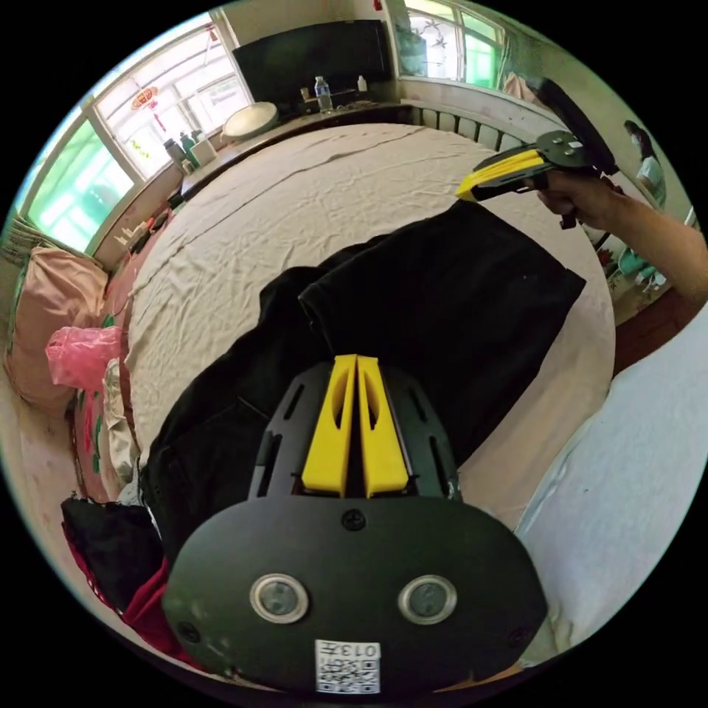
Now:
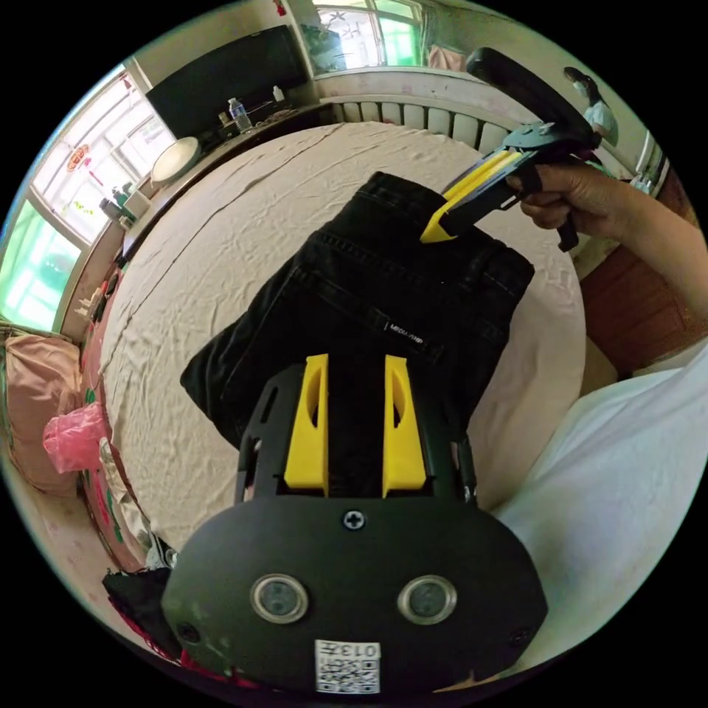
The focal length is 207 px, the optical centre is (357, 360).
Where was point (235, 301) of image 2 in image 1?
[314, 247]
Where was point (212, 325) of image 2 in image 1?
[285, 263]
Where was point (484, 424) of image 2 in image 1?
[531, 406]
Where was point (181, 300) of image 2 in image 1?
[250, 237]
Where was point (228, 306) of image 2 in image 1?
[306, 250]
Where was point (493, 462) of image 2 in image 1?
[533, 444]
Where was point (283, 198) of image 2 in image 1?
[370, 175]
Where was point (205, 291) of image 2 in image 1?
[280, 234]
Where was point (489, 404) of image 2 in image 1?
[537, 389]
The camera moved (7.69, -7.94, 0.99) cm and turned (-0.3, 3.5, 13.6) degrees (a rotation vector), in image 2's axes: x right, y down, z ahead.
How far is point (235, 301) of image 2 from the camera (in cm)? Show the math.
Same point in image 1: (314, 247)
Lens distortion: too large to triangulate
Depth ≈ 34.1 cm
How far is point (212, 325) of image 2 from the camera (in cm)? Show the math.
Same point in image 1: (285, 263)
Lens distortion: too large to triangulate
Depth ≈ 33.6 cm
